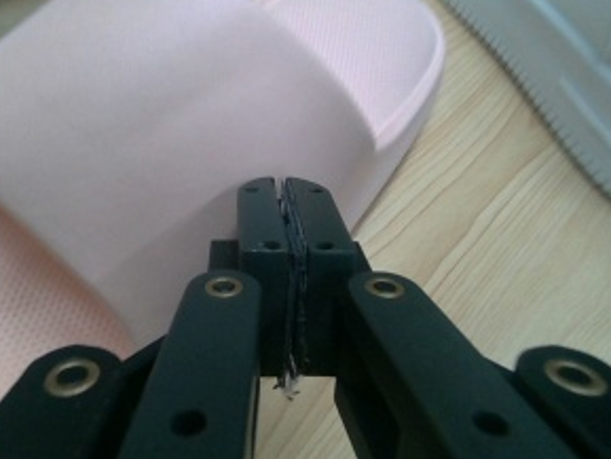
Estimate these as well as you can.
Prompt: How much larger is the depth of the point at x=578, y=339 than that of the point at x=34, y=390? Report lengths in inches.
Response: Close to 5.3 inches.

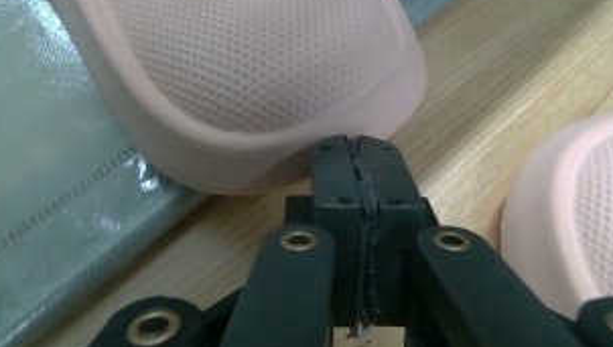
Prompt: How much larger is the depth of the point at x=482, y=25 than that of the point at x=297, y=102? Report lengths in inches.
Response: Close to 2.2 inches.

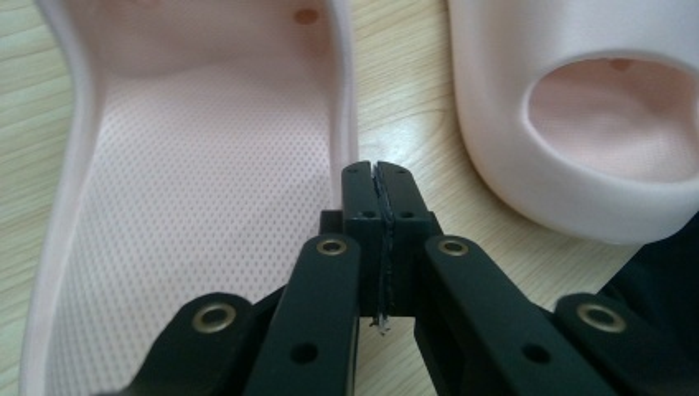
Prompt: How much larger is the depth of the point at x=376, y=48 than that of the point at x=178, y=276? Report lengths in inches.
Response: Close to 2.6 inches.

